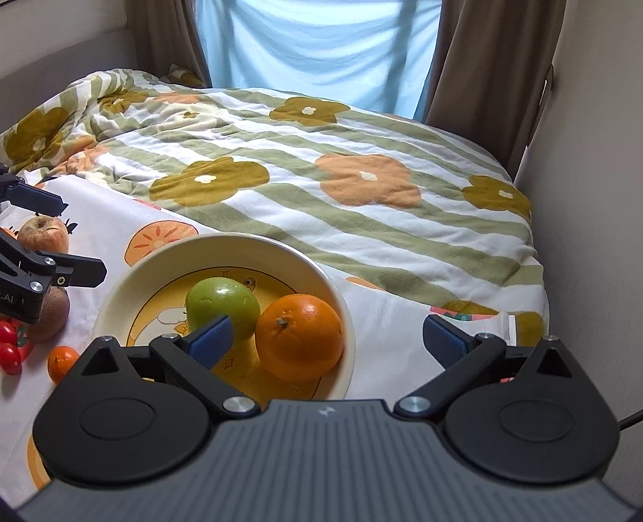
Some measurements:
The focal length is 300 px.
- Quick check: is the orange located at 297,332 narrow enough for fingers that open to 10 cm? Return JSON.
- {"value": true}
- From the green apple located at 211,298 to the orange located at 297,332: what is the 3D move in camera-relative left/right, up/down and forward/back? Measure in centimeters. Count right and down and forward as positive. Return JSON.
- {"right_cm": 6.1, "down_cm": 1.7, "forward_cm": -1.4}
